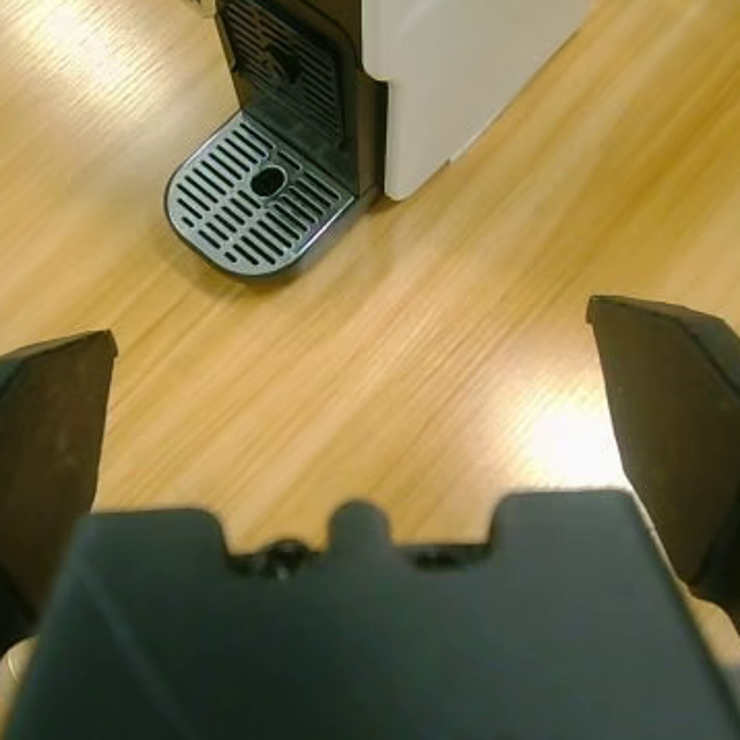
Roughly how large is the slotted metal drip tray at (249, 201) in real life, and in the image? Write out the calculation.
True size ≈ 7.4 cm
Edge pixels: (202, 252), (298, 153)
Size in pixels = √((298 − 202)² + (252 − 153)²) = 138 px
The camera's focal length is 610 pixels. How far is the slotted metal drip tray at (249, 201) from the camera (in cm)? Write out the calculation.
Depth = focal length × true size ÷ size in pixels = 610 × 7.4 ÷ 138 = 32.7 cm
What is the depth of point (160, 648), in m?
0.048
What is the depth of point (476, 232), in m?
0.335
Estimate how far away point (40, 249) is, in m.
0.339
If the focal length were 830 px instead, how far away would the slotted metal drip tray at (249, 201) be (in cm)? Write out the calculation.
Depth = focal length × true size ÷ size in pixels = 830 × 7.4 ÷ 138 = 44.5 cm
